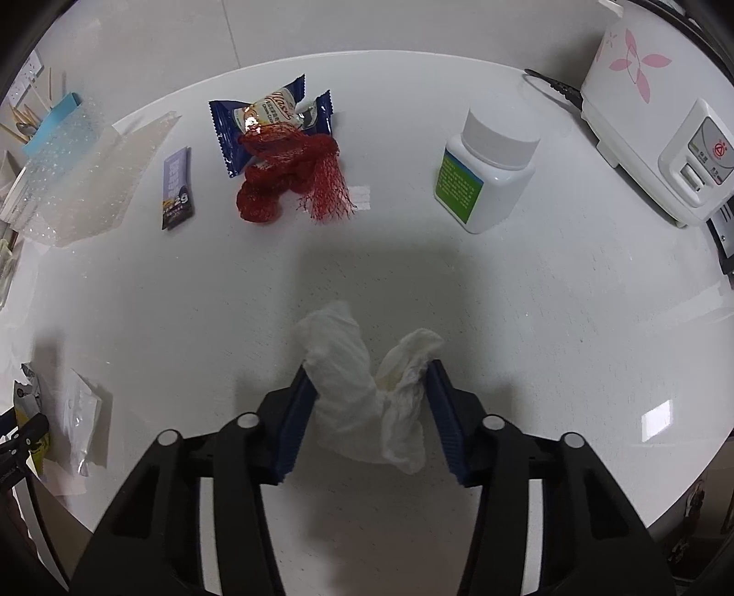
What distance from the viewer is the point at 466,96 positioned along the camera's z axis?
22.3 centimetres

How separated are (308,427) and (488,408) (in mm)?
86

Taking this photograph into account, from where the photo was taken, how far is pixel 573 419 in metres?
0.117

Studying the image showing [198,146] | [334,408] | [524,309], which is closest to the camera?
[334,408]

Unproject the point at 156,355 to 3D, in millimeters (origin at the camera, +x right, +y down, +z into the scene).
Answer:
(-129, 34, 129)

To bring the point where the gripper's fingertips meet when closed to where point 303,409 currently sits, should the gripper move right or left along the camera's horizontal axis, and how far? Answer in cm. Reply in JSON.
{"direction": "left", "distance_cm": 2.6}

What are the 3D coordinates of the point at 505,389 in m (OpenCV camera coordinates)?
(0.065, 0.045, 0.125)

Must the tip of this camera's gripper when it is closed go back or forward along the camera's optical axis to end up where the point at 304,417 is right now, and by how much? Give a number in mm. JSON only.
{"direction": "back", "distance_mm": 37}

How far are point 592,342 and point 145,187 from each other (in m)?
0.372

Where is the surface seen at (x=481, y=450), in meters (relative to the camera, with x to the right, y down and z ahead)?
(0.031, 0.043, 0.068)

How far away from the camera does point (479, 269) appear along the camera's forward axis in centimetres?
14.8

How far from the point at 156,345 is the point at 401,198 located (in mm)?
177

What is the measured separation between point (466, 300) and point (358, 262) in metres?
0.060

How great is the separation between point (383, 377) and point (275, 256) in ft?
0.288

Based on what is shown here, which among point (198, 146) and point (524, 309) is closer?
point (524, 309)

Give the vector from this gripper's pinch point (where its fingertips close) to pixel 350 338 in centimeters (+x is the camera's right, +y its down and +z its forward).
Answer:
(-1.2, -1.8, 0.2)

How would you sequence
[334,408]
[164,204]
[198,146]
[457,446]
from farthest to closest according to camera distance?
[198,146] → [164,204] → [334,408] → [457,446]

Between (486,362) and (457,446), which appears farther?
(486,362)

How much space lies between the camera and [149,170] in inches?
7.54

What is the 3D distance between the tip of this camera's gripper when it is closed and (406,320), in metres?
0.031

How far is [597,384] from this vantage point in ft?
0.402

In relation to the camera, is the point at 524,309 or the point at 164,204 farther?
the point at 164,204

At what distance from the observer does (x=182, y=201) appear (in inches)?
6.45

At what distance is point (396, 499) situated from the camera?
0.349 ft

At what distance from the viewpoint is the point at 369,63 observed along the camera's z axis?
0.251 m

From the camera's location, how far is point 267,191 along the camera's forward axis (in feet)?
0.493

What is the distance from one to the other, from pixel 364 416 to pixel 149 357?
133mm
